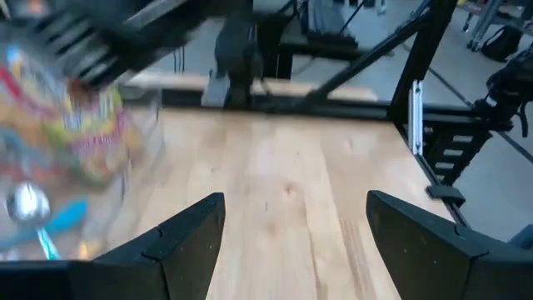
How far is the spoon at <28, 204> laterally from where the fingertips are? 319 mm to the left
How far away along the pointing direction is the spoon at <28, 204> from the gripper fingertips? approximately 201 mm
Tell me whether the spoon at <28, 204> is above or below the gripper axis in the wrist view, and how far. 124 mm down
